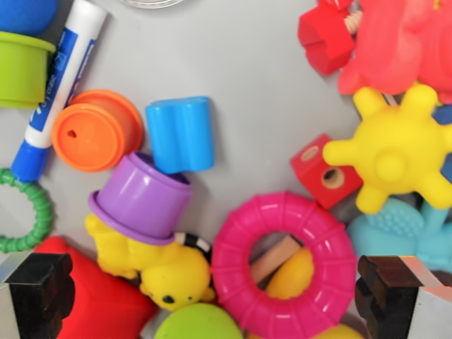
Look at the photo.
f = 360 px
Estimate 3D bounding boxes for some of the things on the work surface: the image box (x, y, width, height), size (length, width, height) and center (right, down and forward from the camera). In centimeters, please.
red wooden block: [298, 3, 57, 72]; [3.5, 2.2, 3.4]; [5.7, -7.6, 21.0] cm
orange cup: [52, 90, 91, 82]; [4.4, 4.4, 3.4]; [-7.8, -2.5, 22.5] cm

